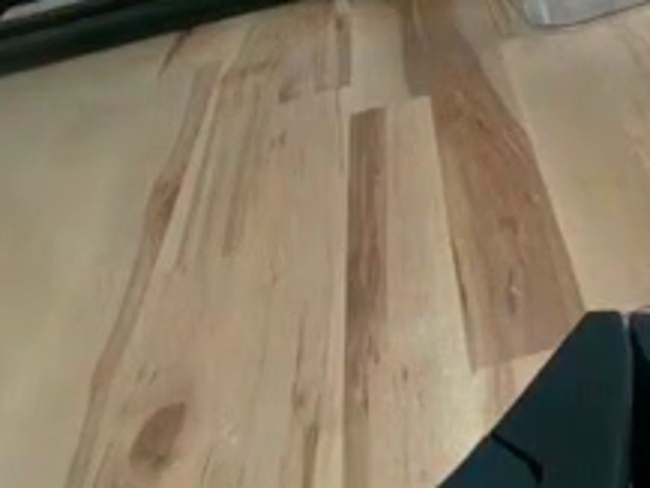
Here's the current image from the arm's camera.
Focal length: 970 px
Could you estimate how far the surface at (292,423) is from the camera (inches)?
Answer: 13.5 in
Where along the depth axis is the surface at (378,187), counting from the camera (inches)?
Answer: 18.1 in
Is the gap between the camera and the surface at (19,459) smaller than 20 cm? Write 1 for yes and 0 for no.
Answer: 0
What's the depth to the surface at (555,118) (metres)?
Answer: 0.460 m
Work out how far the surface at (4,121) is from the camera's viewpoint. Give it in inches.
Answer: 26.9 in
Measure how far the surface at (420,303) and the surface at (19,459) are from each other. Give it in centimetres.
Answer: 15.1 cm
